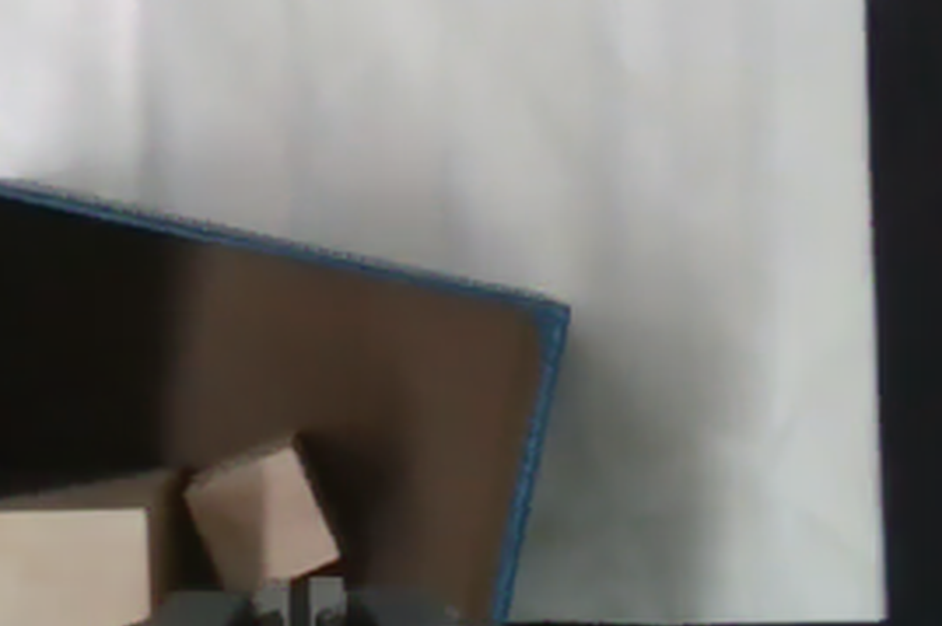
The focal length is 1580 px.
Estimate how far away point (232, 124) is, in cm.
42.5
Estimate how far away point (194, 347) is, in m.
0.422
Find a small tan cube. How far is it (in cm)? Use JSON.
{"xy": [253, 501], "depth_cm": 39.2}
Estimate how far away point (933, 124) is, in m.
0.419
